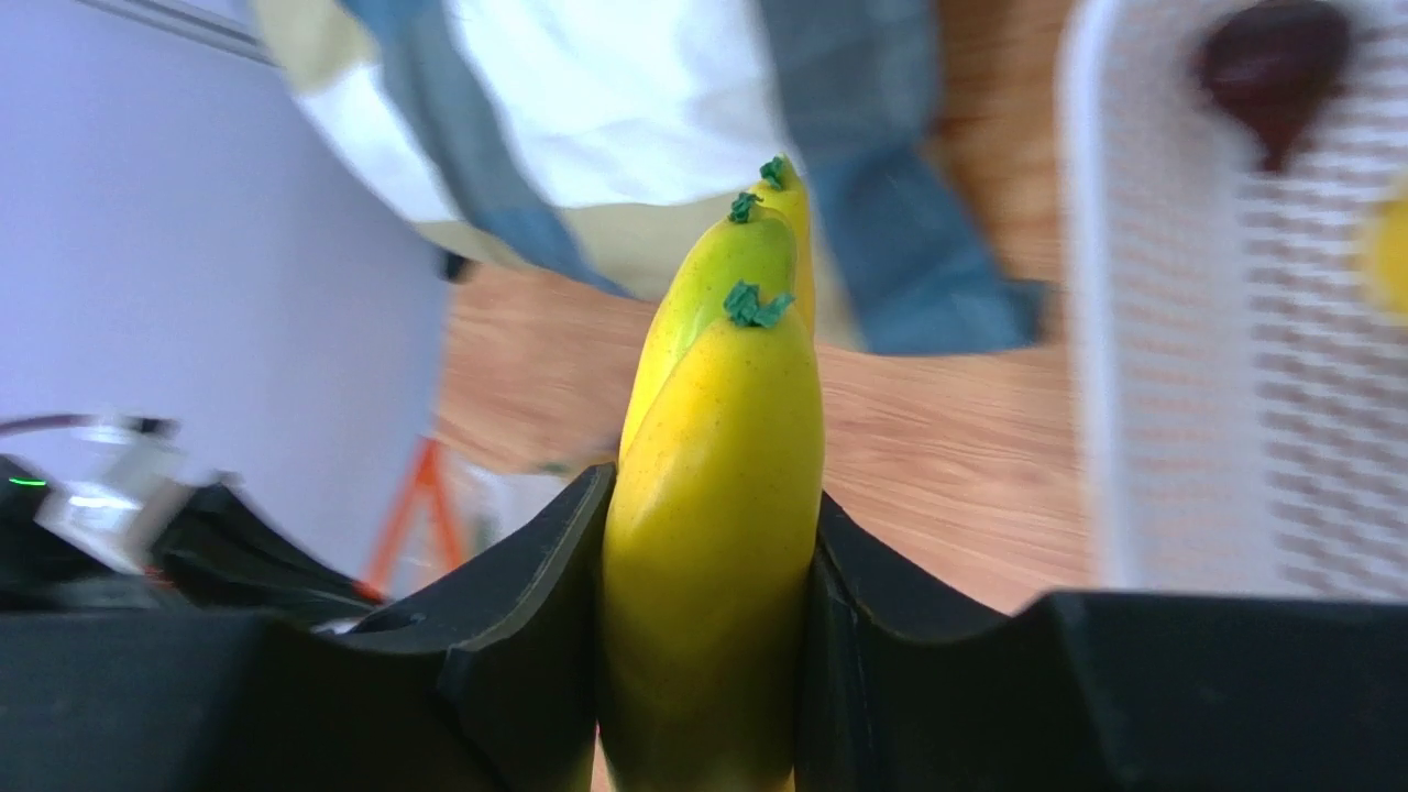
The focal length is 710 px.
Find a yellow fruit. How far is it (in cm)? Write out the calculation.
Location: (716, 498)
Edge pixels: (606, 529), (813, 552)
Size in the image = sqrt((813 - 606)^2 + (552 - 529)^2) = 208 px
Actual size: about 2.8 cm
Distance = focal length * actual size / size in the image = 710 * 2.8 / 208 = 9.6 cm
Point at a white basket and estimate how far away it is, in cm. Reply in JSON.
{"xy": [1239, 353], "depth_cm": 28.8}
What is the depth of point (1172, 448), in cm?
28.1
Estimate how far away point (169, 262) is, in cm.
83.0
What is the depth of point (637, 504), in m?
0.093
